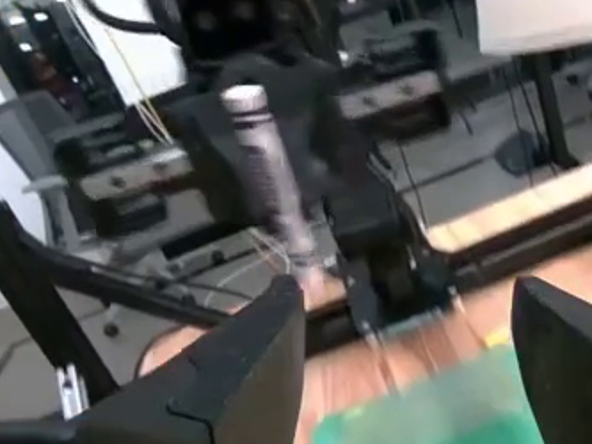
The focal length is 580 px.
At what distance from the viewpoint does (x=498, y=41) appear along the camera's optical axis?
1.558 feet

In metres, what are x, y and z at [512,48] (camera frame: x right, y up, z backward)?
(0.182, 0.145, -0.460)

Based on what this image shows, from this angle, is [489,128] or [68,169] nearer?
[68,169]

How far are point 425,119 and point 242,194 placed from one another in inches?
4.27

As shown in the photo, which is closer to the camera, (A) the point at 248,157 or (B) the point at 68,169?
(A) the point at 248,157

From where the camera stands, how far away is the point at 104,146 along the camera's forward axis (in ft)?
0.934

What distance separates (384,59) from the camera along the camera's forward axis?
0.273m

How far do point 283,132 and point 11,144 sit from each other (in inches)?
112.70

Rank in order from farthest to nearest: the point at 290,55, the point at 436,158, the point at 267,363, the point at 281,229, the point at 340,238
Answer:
the point at 436,158
the point at 340,238
the point at 290,55
the point at 281,229
the point at 267,363

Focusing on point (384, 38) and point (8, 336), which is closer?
point (384, 38)

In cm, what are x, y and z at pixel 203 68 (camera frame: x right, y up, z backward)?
(-4.3, 7.3, -27.8)

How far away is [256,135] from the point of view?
0.238m

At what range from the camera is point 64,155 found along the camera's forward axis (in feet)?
0.947

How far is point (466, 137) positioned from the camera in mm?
3355

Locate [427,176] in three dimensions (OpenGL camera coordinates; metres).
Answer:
(0.725, 0.249, -3.094)

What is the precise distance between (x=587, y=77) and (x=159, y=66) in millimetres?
2498

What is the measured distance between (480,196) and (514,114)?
0.989m

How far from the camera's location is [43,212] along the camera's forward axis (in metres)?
2.835

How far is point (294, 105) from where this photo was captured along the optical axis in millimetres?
253

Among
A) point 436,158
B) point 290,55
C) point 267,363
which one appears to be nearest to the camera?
point 267,363

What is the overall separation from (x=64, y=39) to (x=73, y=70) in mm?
174

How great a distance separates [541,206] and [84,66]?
325.2 cm

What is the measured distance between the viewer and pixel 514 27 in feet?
1.483
